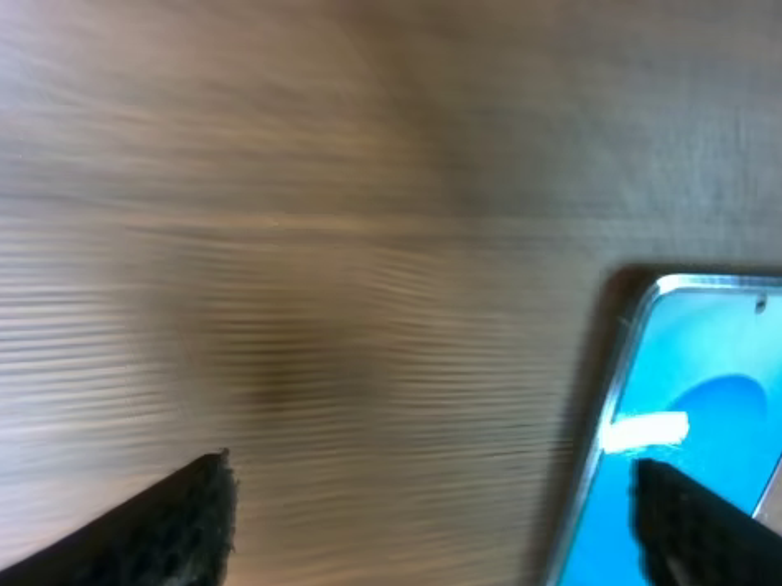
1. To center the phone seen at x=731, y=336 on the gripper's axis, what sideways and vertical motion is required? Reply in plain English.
7.3 cm to the right and 0.6 cm up, then it's aligned.
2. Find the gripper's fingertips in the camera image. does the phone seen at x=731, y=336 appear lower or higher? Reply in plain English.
In the camera image, the phone seen at x=731, y=336 appears higher than the gripper's fingertips.
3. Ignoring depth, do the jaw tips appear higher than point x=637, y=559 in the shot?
Yes.
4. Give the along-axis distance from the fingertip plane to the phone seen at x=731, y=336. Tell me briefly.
Something like 4.4 cm.
